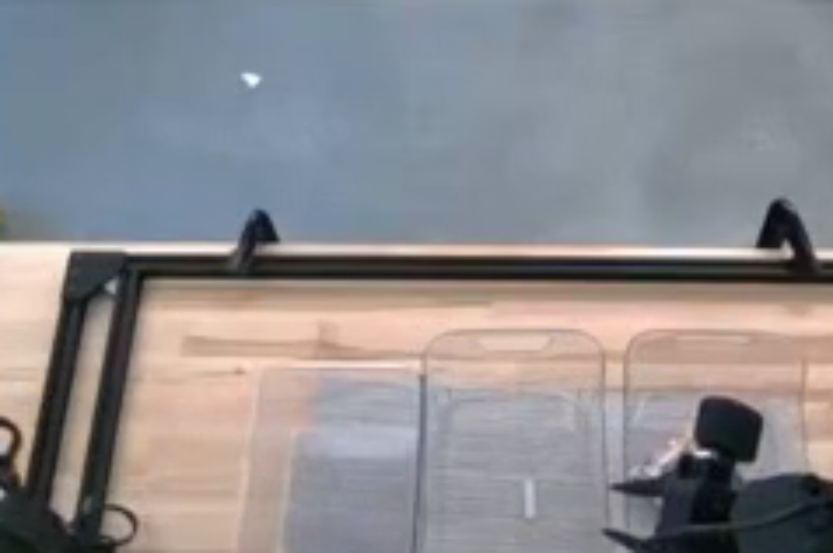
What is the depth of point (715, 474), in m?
0.825
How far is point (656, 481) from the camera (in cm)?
84.2
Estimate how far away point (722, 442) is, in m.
0.804
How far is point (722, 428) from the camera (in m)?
0.805
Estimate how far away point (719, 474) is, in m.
0.823
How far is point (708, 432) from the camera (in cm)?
80.7
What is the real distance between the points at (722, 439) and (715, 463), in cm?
2.3
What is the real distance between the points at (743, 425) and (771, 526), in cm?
14.5
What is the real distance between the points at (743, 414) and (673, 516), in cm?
11.3
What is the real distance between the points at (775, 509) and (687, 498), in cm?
7.1
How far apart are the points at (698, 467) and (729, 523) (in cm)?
6.7
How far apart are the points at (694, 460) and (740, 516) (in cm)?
6.8
